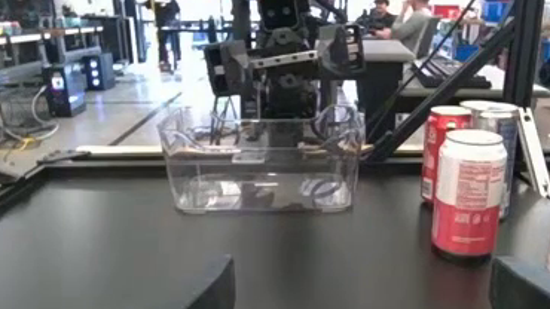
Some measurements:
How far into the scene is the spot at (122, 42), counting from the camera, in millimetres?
4579 mm, roughly.
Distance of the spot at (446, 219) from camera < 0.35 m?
No
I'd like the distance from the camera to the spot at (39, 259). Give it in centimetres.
I'd estimate 48.9 cm.
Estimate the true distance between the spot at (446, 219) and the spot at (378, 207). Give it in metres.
About 0.123 m apart.
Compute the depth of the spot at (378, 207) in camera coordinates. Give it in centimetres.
Maybe 58.0 cm.
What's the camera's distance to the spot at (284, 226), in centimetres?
Roughly 53.7 cm from the viewpoint.
